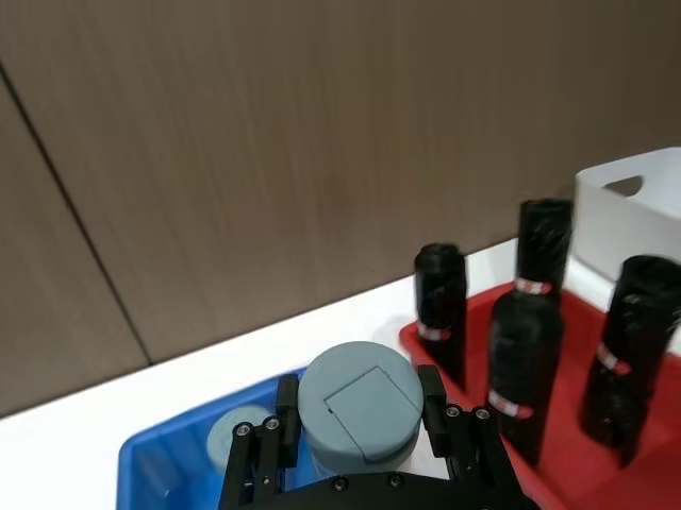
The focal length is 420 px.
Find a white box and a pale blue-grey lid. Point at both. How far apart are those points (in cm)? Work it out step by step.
White box: at (618, 227), depth ≈ 48.6 cm
Pale blue-grey lid: at (360, 395), depth ≈ 16.7 cm
Difference across the image ≈ 32.7 cm
Depth difference = 48.6 − 16.7 = 31.9 cm
Total distance = √(difference across the image² + depth difference²) = √(32.7² + 31.9²) = 45.7 cm
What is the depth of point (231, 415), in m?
0.307
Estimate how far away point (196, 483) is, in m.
0.348
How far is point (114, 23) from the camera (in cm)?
34.2
